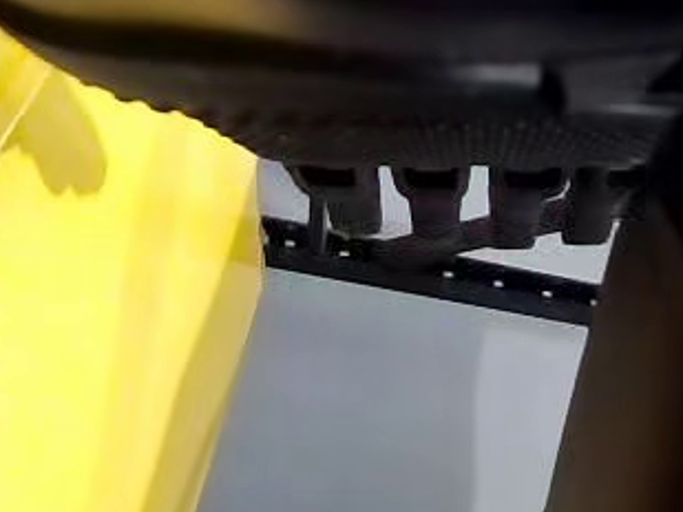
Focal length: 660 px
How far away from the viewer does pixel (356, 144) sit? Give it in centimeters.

7.2

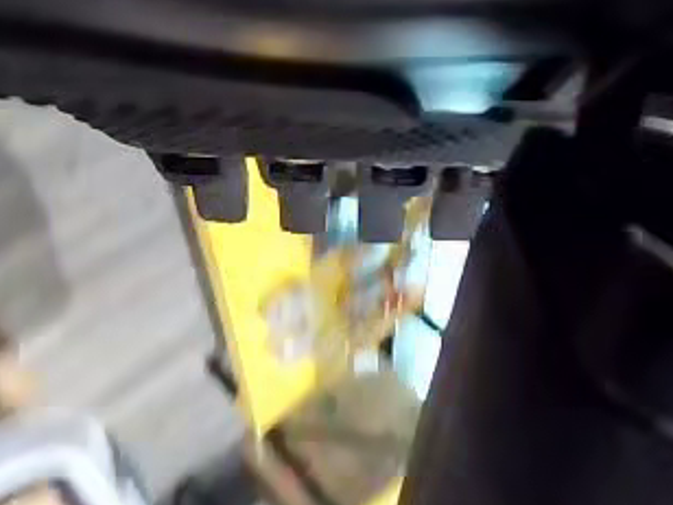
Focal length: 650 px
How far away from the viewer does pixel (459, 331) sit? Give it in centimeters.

6.0

